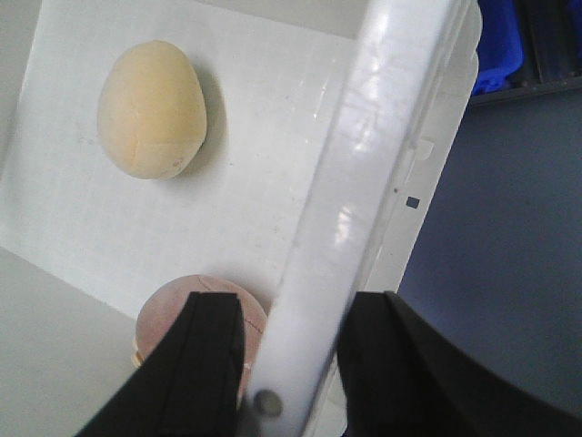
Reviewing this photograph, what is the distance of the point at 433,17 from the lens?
0.266 ft

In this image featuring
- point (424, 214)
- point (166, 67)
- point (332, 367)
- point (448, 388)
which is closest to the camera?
point (448, 388)

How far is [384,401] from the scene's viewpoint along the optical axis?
0.074m

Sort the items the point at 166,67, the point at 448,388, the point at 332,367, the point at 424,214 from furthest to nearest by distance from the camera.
the point at 166,67
the point at 424,214
the point at 332,367
the point at 448,388

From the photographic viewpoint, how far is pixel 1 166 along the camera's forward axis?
1.413ft

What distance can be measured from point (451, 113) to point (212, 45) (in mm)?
207

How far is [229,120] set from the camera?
34.3cm

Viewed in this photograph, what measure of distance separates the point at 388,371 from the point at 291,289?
2.3cm

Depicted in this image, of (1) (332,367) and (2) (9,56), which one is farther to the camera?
(2) (9,56)

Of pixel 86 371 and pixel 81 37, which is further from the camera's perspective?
pixel 81 37

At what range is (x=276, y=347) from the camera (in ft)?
0.284

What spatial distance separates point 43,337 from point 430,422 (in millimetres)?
325

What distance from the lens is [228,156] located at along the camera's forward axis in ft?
1.134

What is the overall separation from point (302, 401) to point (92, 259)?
354mm

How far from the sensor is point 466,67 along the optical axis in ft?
0.667

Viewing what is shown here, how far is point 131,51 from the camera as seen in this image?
29.9 cm

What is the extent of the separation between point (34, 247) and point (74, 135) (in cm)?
11.3

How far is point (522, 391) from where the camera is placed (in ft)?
0.231

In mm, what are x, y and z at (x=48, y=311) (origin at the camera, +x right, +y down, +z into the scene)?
(-187, 83, 350)

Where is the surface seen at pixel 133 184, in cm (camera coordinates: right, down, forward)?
(-13.2, -1.7, 37.9)

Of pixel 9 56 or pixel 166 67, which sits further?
pixel 9 56

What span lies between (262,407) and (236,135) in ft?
0.904

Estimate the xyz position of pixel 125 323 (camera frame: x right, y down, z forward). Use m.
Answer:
(-0.133, 0.095, 0.363)
